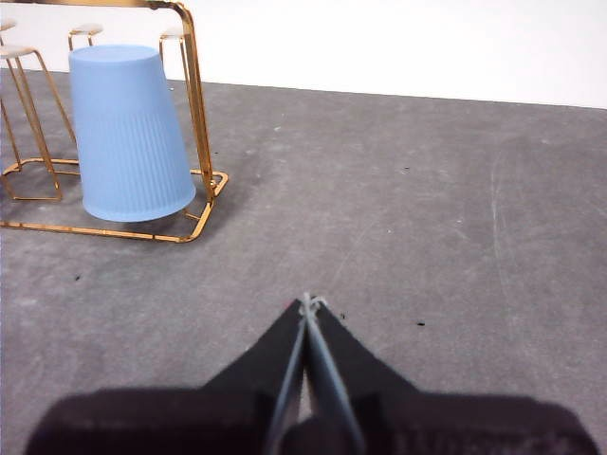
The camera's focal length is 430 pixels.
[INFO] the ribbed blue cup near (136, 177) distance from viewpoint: 0.295 meters.
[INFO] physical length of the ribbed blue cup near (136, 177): 0.118 meters.
